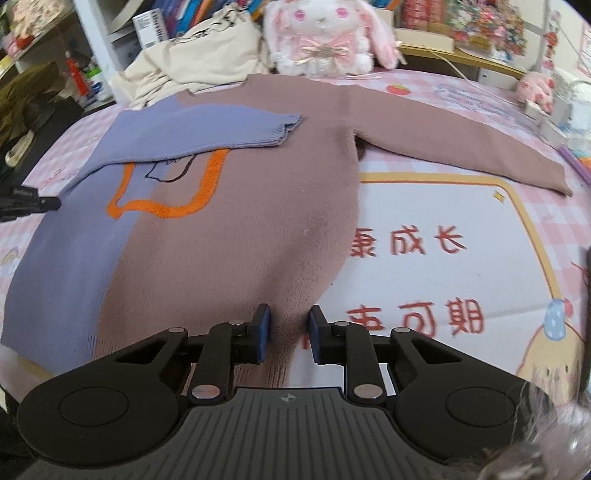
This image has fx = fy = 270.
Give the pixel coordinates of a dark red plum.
I can't tell, because I don't see any dark red plum.
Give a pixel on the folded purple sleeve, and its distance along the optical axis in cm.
(207, 129), 28.2 centimetres
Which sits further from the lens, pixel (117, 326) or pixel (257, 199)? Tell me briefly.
Between pixel (257, 199) and pixel (117, 326), the one lying at greater depth is pixel (257, 199).
